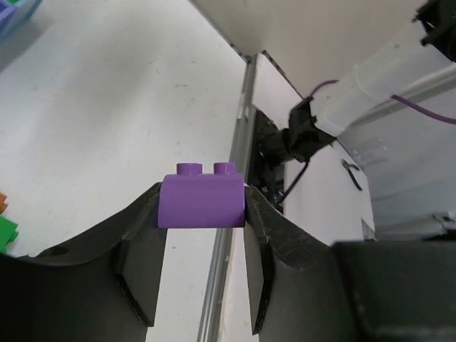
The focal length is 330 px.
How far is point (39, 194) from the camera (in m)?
0.32
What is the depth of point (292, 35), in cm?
78.7
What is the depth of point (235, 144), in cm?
60.4
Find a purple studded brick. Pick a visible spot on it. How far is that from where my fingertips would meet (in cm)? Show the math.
Where the fingertips would meet: at (205, 192), depth: about 14.9 cm
Purple studded brick: at (196, 200), depth: about 11.9 cm
Forward = object depth - fingertip depth = 11.9 - 14.9 = -3.0 cm
Right of the fingertips: about -0.2 cm
Down from the fingertips: about -0.1 cm
Total distance = sqrt(forward^2 + right^2 + down^2) = sqrt((-3.0)^2 + (-0.2)^2 + (-0.1)^2) = 3.0 cm
